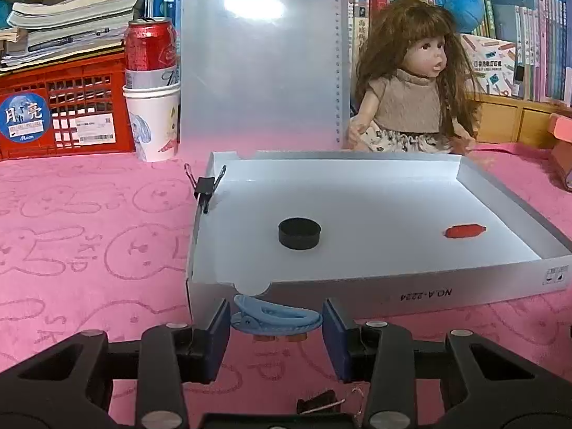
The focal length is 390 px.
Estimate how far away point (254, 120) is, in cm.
49.5
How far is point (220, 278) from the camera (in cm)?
26.9
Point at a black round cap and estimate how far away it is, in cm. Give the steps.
Position in the image: (299, 233)
Endpoints: (278, 234), (320, 234)
Size in the image = 320 − 278 = 42 px
True size ≈ 3.4 cm
Distance = focal length × true size ÷ size in the image = 390 × 3.4 ÷ 42 = 31.6 cm
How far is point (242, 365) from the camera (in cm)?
20.5
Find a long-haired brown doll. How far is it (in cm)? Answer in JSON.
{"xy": [411, 94], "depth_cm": 48.7}
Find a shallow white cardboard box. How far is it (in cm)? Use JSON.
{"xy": [385, 290], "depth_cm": 22.8}
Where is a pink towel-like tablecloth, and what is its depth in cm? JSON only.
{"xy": [20, 219], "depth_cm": 33.8}
